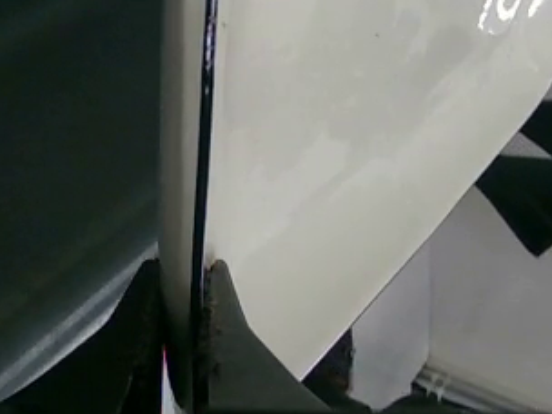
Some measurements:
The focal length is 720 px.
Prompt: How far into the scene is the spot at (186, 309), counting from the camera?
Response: Close to 12 cm.

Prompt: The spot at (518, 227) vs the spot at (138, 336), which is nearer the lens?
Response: Pretty sure it's the spot at (138, 336).

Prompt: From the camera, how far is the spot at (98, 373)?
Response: Depth: 9 cm.

